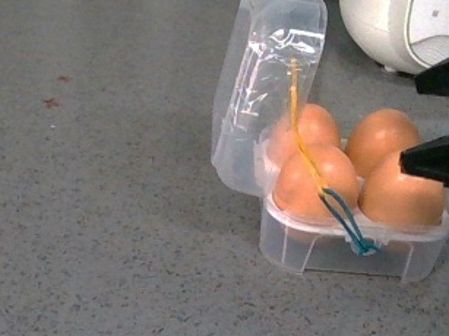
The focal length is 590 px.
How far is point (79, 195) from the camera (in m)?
0.36
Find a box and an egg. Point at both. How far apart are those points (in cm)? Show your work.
Box: pixel (278, 34), depth ≈ 25.2 cm
Egg: pixel (395, 197), depth ≈ 29.1 cm
Difference in the image plane ≈ 9.8 cm
Depth difference = 29.1 - 25.2 = 3.9 cm
Distance = √(difference in the image plane² + depth difference²) = √(9.8² + 3.9²) = 10.5 cm
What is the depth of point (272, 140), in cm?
28.8
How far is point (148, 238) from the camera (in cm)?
32.8
